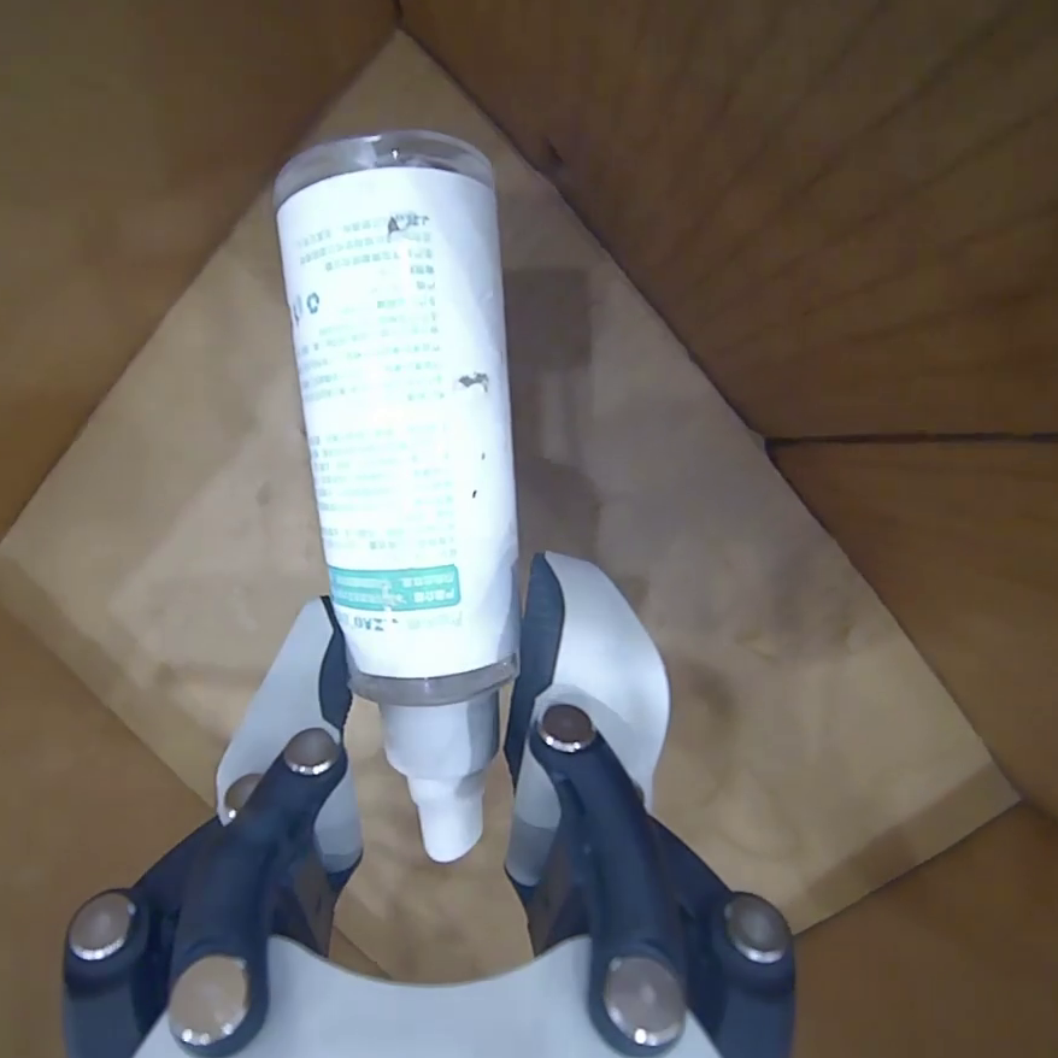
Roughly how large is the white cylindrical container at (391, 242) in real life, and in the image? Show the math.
Real size ≈ 13.6 cm
Edge pixels: (379, 134), (441, 859)
Size in the image = √((441 - 379)² + (859 - 134)²) = 728 px
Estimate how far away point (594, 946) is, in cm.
6.1
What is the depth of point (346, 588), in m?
0.104
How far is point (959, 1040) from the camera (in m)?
0.138
